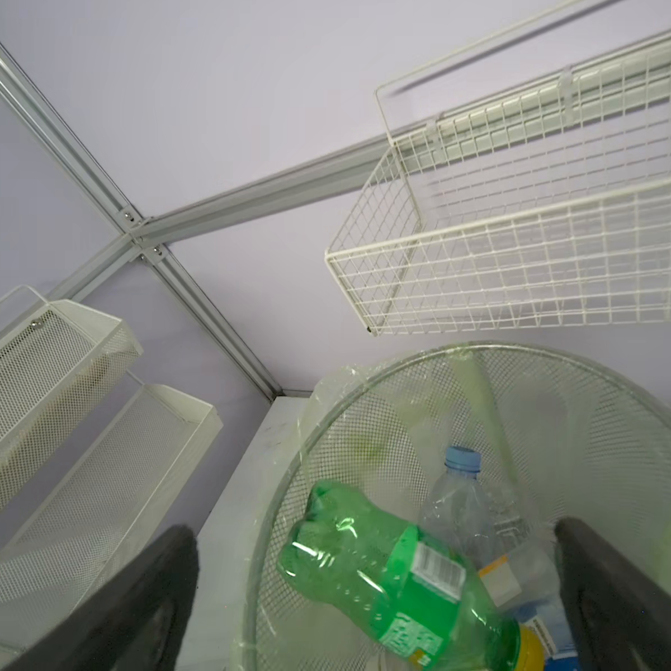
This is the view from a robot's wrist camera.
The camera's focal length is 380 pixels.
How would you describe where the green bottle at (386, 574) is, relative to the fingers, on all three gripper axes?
right by 0.4 inches, down by 5.9 inches and forward by 3.4 inches
